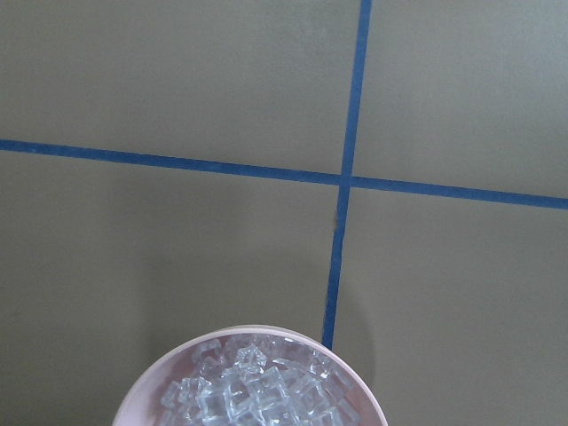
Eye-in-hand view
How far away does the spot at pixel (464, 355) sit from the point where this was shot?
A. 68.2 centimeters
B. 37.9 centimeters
B
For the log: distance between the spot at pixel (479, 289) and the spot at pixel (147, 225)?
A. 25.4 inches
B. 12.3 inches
B
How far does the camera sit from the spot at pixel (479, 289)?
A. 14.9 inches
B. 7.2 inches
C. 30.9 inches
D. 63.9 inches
A
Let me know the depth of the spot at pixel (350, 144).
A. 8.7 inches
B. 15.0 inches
B
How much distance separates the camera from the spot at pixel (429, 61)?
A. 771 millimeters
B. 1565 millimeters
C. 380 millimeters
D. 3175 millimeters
C
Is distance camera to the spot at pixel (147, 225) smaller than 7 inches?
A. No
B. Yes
A
